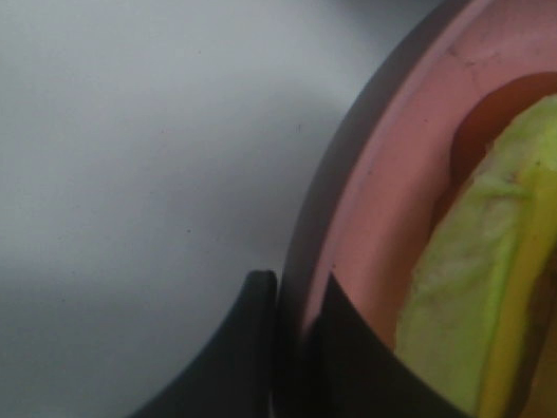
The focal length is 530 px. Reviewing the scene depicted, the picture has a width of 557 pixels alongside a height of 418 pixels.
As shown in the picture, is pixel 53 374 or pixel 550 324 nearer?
pixel 550 324

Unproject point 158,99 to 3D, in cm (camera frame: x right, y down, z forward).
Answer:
(-5.7, -5.1, 24.6)

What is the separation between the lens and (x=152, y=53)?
0.241 meters

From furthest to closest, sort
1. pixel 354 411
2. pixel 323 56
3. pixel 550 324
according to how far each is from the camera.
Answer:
1. pixel 323 56
2. pixel 550 324
3. pixel 354 411

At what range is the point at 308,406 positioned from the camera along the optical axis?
0.096 m

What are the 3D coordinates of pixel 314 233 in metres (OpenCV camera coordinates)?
(0.007, 0.005, 0.097)

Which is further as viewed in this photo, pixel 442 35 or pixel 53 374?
pixel 53 374

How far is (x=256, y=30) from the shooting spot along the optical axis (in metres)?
0.267

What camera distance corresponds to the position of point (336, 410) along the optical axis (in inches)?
2.73

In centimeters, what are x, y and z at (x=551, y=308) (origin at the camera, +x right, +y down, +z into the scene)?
(6.3, 2.3, 12.4)

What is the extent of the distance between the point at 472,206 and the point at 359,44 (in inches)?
7.97

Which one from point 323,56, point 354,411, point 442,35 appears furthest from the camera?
point 323,56

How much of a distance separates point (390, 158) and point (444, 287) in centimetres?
3.3

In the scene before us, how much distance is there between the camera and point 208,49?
255mm

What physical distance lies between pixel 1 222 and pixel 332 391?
0.192m

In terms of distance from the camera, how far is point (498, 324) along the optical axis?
12.2 centimetres

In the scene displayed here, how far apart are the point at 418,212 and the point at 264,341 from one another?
0.214ft

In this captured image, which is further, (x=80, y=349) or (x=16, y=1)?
(x=80, y=349)

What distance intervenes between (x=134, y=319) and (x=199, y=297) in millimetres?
34

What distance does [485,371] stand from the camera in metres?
0.123

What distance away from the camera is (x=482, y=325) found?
12.3cm

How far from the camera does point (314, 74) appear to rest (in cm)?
29.1

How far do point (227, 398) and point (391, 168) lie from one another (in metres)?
0.077
